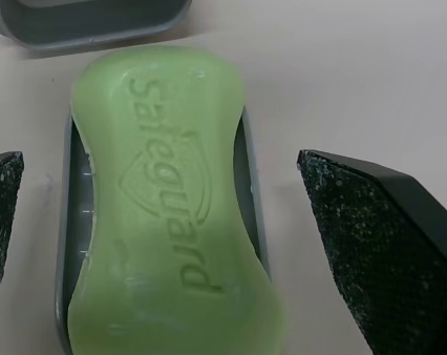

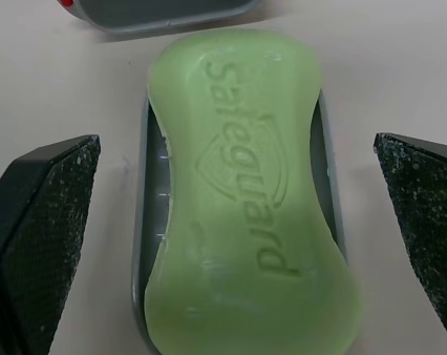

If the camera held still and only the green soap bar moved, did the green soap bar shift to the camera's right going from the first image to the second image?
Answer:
Yes.
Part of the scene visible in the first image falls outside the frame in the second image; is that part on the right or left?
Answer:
Right.
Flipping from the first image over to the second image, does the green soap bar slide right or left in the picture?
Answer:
Right.
